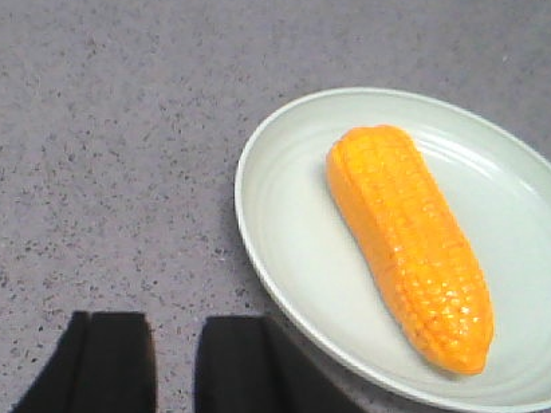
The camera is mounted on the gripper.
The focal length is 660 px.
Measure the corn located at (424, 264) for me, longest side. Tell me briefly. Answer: Roughly 5.1 inches at its longest.
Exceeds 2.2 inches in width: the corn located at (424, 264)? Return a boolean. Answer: False
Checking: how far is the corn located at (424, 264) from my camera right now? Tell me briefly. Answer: That's 11.6 inches.
